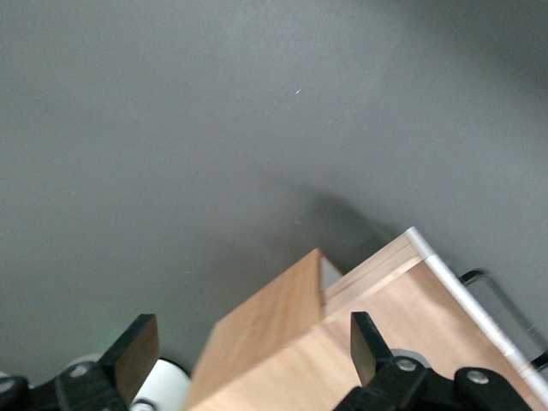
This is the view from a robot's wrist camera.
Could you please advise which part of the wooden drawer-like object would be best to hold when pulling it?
The black handle
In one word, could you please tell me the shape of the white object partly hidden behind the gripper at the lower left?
Cylindrical
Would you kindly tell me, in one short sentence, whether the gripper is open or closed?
The gripper is open.
Tell me the distance from the camera to the wooden box at (282,342). I need it in m. Answer in JSON.
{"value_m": 0.394}
